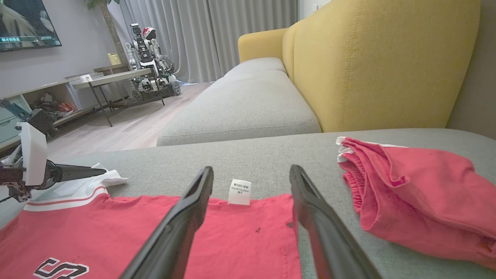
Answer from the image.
Width across the white care label at [240, 189], please. Answer in inches. A rough figure will do.
Answer:
1 inch.
What's the depth of the white care label at [240, 189] in this frame in inches? A rough figure will do.
Answer:
9 inches.
For this photo, is the backrest at [383, 50] or the garment at [424, 200] closer to the camera?
Answer:
The garment.
